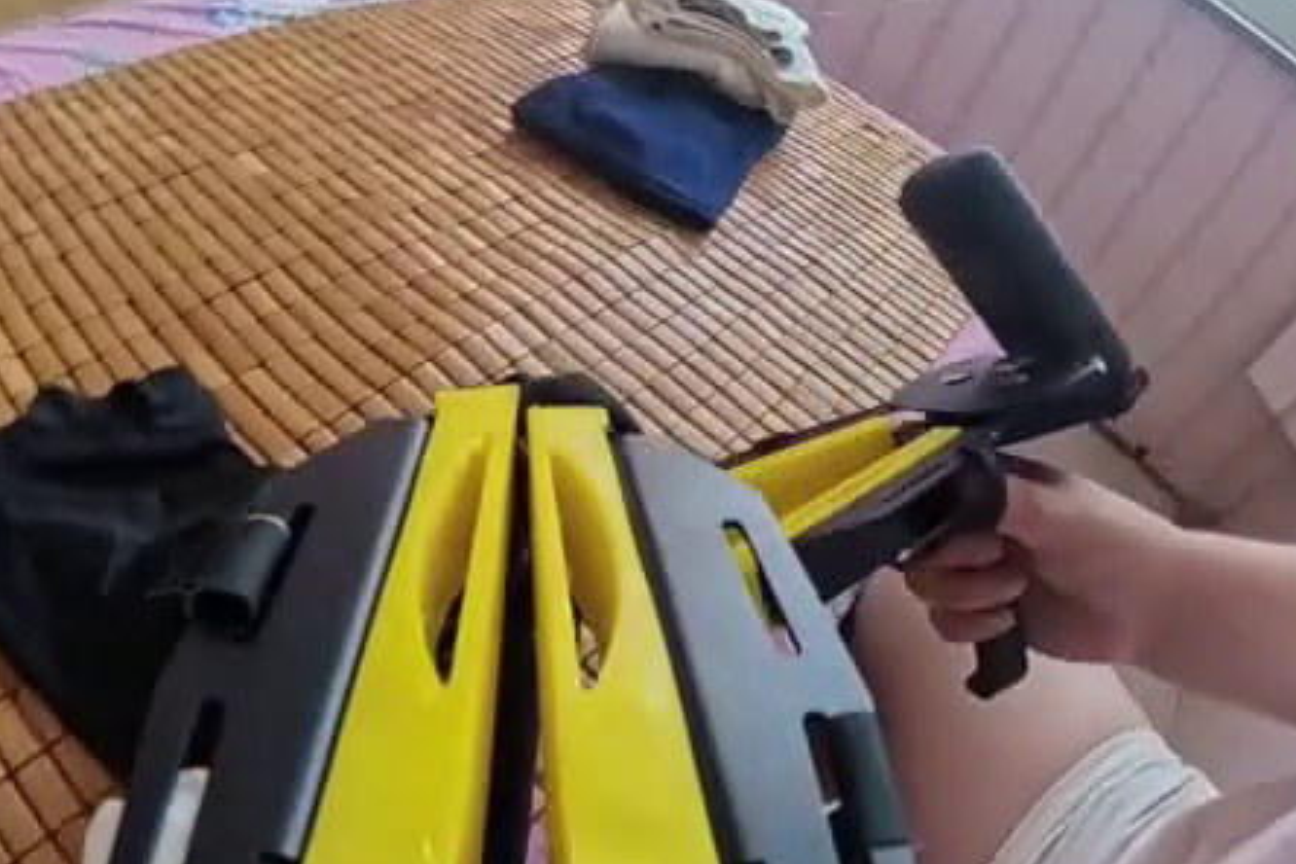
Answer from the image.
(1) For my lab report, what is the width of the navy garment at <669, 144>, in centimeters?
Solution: 24.6 centimeters
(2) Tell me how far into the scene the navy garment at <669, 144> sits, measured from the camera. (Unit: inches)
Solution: 34.5 inches
